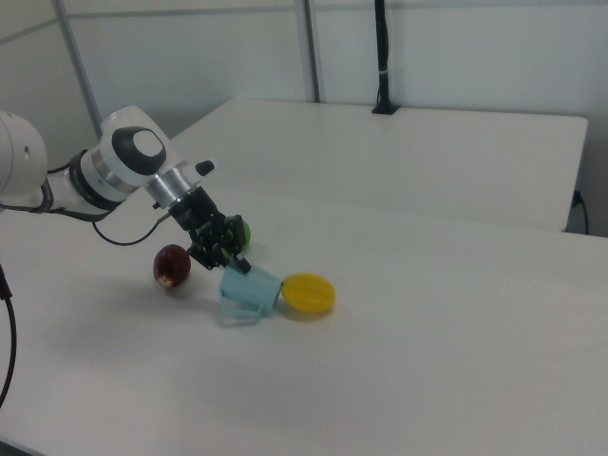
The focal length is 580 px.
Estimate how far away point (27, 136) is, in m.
0.704
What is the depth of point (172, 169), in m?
0.995
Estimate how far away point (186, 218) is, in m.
1.014
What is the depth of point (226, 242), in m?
1.043
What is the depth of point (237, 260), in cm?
105.2
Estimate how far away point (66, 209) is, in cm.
91.5
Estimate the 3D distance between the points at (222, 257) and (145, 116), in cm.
28.7
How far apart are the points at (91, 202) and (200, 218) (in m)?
0.183
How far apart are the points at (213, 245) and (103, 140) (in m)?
0.269
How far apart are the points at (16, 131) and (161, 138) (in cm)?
32.5
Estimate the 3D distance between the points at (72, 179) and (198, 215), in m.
0.213
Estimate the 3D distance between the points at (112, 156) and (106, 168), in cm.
2.3
